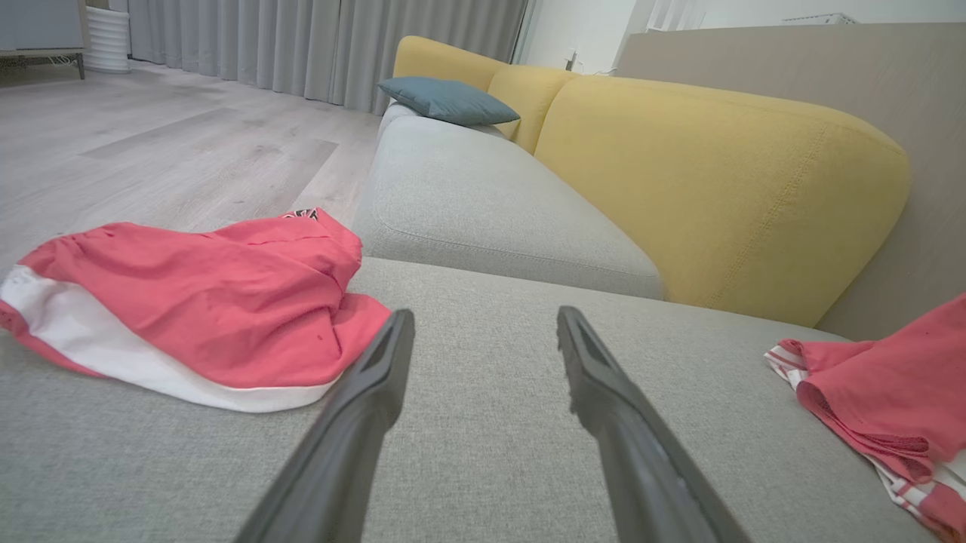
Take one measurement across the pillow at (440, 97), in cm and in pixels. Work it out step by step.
Physical size: about 65.5 cm
Endpoints: (378, 83), (519, 117)
Apparent size = sqrt((519 - 378)^2 + (117 - 83)^2) = 145 px
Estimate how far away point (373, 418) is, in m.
0.075
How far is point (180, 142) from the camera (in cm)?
150.3
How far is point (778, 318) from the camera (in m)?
0.678
